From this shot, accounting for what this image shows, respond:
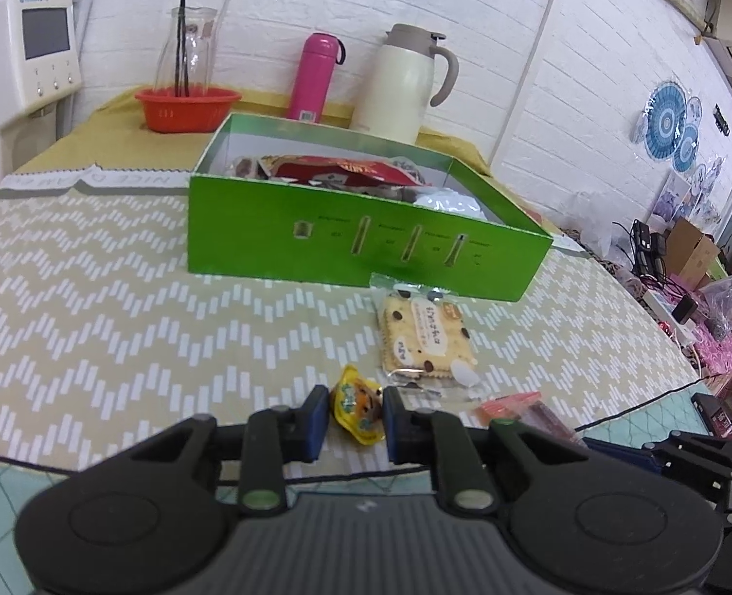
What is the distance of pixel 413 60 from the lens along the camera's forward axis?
1.752ft

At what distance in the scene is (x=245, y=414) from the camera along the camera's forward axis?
0.155 metres

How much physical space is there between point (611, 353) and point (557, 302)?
0.080 meters

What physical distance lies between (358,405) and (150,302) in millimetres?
139

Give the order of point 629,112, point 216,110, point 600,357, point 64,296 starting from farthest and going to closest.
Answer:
point 629,112
point 216,110
point 600,357
point 64,296

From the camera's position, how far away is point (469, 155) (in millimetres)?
749

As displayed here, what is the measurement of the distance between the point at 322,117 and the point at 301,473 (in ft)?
2.238

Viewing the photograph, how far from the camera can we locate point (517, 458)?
7.3 centimetres

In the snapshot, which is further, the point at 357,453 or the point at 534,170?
the point at 534,170

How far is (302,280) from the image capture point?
0.246m

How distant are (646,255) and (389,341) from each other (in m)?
1.165

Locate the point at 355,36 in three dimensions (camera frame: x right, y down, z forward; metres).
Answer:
(-0.021, -0.510, 0.573)

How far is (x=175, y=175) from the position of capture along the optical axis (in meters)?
0.338

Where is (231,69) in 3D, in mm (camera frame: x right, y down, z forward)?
(-256, -434, 556)

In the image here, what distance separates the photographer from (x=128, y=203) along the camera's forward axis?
0.271 metres

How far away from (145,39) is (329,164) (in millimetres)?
570

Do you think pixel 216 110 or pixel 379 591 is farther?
pixel 216 110

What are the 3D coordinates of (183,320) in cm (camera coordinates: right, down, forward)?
(-10.4, 1.3, 18.8)

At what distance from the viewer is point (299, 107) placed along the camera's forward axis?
57.7 cm

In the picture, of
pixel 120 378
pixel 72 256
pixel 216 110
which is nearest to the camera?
pixel 120 378

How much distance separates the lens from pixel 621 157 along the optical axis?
0.895 m

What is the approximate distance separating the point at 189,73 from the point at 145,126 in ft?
0.367

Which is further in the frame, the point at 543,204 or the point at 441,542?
the point at 543,204
